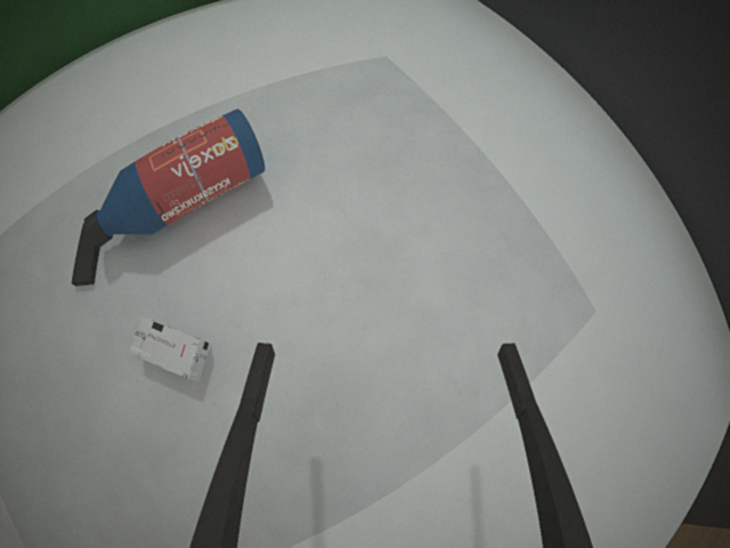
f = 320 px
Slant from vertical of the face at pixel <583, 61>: 0 deg
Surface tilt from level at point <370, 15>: 0 deg
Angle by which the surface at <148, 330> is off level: 0 deg
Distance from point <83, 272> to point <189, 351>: 6 in
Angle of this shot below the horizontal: 68 deg
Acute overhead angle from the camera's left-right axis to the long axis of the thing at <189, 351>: 14 deg
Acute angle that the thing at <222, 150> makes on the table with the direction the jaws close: 36 deg
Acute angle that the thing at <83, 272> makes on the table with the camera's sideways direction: 82 deg
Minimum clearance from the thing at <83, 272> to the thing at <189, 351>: 3 in
